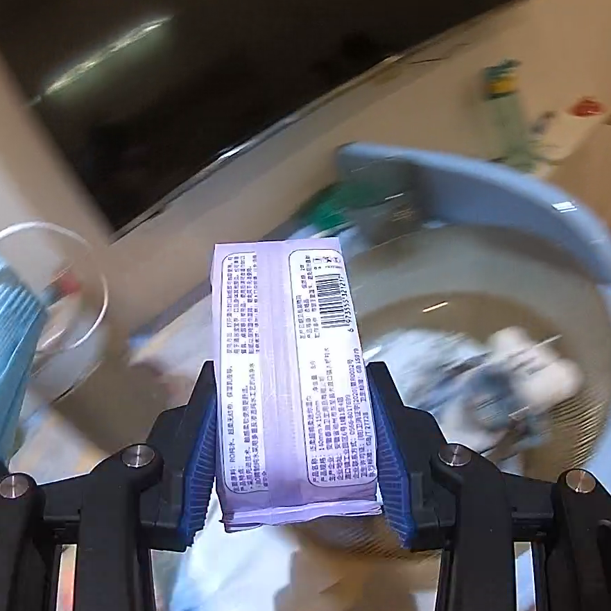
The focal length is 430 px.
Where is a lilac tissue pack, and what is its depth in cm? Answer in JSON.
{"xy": [298, 456], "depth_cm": 9.2}
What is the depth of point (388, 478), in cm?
8.2
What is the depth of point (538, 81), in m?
0.830
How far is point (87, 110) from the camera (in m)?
0.420
